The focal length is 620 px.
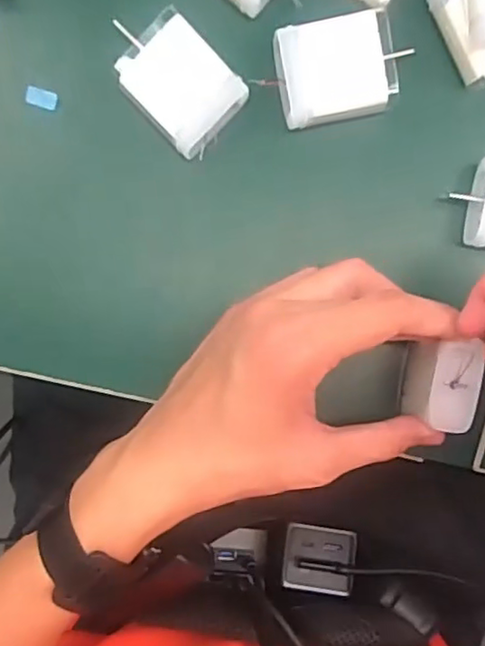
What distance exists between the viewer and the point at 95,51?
0.32 meters

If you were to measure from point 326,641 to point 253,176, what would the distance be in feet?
0.91

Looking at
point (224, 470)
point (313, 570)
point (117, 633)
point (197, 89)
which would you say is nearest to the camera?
point (224, 470)

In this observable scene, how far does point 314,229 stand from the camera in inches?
12.87

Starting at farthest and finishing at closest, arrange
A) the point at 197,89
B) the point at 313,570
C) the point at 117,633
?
the point at 313,570 → the point at 117,633 → the point at 197,89

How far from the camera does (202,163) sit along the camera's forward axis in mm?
319

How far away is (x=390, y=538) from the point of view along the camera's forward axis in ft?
1.48

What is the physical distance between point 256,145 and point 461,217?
10.7 cm

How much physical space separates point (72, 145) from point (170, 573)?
8.81 inches

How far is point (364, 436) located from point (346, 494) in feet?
0.59

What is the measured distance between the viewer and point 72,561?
26.8cm

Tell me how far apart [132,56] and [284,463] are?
199 millimetres

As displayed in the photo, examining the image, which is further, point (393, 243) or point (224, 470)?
point (393, 243)

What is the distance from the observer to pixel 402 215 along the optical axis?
326 millimetres

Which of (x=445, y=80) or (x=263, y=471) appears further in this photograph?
(x=445, y=80)

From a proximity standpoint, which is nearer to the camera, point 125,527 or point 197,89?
point 125,527

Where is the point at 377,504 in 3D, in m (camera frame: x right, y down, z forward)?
(0.101, 0.137, 0.450)

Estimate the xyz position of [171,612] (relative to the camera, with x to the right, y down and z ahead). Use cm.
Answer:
(-4.7, 19.2, 38.1)

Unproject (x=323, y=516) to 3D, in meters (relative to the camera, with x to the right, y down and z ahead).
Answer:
(0.060, 0.144, 0.440)

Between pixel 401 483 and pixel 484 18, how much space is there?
297mm

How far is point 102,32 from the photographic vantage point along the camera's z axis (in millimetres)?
320

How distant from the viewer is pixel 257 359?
0.25m

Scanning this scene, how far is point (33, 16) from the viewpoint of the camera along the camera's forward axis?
32.0cm
